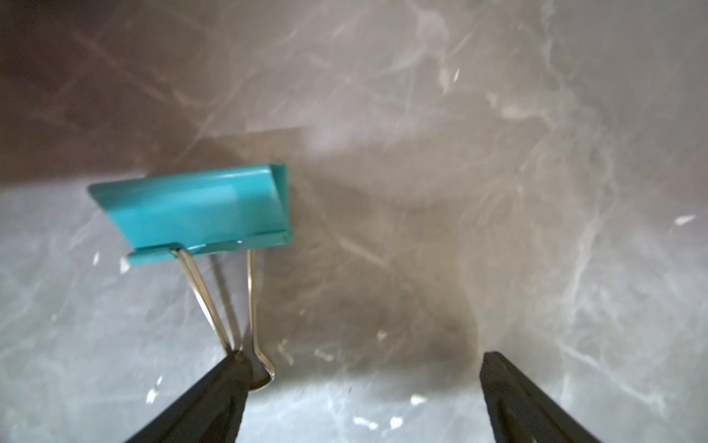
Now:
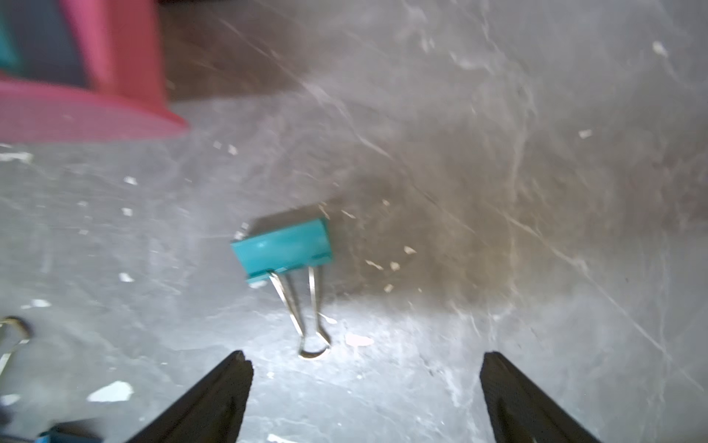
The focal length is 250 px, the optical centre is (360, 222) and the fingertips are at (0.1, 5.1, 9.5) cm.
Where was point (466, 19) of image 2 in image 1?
[515, 32]
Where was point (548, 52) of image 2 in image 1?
[643, 91]
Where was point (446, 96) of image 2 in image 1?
[477, 167]
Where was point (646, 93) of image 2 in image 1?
out of view
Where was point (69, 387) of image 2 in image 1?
out of view
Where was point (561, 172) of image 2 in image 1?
[643, 278]
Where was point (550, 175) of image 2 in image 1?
[627, 283]
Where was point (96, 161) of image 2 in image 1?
out of view
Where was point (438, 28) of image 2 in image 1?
[468, 49]
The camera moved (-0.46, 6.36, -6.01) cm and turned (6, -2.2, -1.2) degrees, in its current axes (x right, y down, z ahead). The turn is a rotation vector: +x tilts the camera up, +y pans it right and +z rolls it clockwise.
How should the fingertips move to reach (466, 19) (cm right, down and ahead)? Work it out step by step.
Same point in image 1: (515, 32)
Lens distortion: small
Corrected for the turn = (515, 32) rotated by (-6, 2.2, 1.2) degrees = (521, 70)
Disparity in x = 521 - 466 = 55 px
Pixels from centre = 521 - 360 = 161 px
Depth = (focal length * move right - pixels from centre * move ahead) / disparity = (250 * (-0.46) - 161 * (-6.01)) / 55 = (-115 - (-967.61)) / 55 = 852.61 / 55 = 15.5 cm
Right of the camera ≈ 6.5 cm
Down from the camera ≈ -11.8 cm
Offset = (right, down, depth) - fingertips = (6.5, -11.8, 15.5) - (0.1, 5.1, 9.5) = (6.4, -16.9, 6.0) cm
Would the fingertips close on that exact spot? no
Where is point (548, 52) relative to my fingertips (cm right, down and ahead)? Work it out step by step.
Same point in image 1: (643, 91)
Lens distortion: small
Corrected for the turn = (643, 91) rotated by (-6, 2.2, 1.2) degrees = (654, 124)
Disparity in x = 654 - 548 = 106 px
Pixels from centre = 654 - 360 = 294 px
Depth = (focal length * move right - pixels from centre * move ahead) / disparity = (250 * (-0.46) - 294 * (-6.01)) / 106 = (-115 - (-1766.94)) / 106 = 1651.94 / 106 = 15.6 cm
Right of the camera ≈ 11.7 cm
Down from the camera ≈ -9.9 cm
Offset = (right, down, depth) - fingertips = (11.7, -9.9, 15.6) - (0.1, 5.1, 9.5) = (11.6, -15.0, 6.1) cm
Would the fingertips close on that exact spot? no
